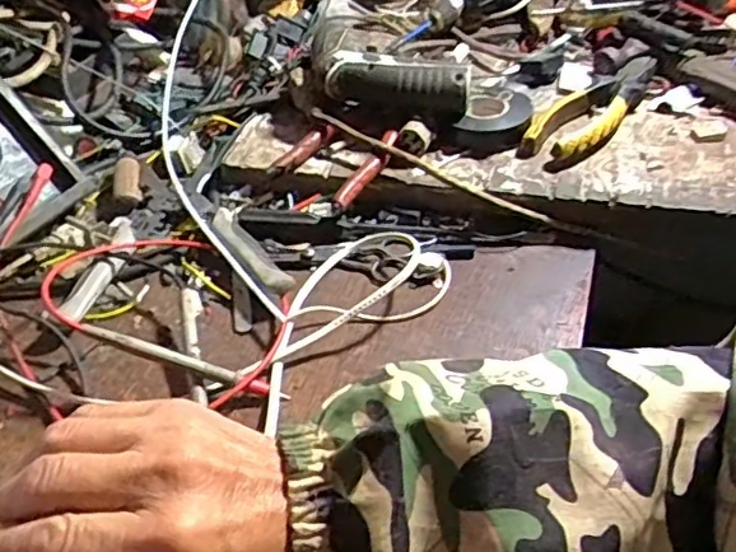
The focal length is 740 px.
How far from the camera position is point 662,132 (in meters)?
0.578

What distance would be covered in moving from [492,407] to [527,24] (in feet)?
1.685

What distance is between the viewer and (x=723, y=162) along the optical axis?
0.542 m

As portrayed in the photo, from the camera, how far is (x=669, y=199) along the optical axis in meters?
0.513

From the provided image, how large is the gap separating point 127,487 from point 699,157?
46.5 cm

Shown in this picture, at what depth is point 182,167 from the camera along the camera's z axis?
2.041 ft

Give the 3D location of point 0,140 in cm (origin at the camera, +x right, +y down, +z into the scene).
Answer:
(-27.0, -10.0, 54.5)

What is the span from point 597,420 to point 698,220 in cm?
23.5

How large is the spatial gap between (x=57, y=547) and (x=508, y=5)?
2.162 ft

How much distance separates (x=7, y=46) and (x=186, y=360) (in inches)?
15.64

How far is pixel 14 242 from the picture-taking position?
51.1 centimetres

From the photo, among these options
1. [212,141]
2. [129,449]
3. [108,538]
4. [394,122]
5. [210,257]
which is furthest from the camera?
[212,141]

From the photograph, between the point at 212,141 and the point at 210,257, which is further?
the point at 212,141

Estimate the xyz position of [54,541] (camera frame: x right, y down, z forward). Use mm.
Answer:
(-109, 92, 257)

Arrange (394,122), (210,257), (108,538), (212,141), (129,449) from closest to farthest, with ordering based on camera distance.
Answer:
(108,538) → (129,449) → (210,257) → (394,122) → (212,141)

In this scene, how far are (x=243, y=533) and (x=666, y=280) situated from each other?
1.225 feet

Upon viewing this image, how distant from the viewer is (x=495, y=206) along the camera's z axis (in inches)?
21.16

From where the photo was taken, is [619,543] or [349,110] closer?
[619,543]

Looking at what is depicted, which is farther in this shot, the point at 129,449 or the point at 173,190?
the point at 173,190

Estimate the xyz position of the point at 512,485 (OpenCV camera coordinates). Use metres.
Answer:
(0.060, 0.087, 0.308)

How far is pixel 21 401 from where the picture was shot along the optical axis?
44.3cm

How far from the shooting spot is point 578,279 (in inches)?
20.09

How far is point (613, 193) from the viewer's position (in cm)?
52.3
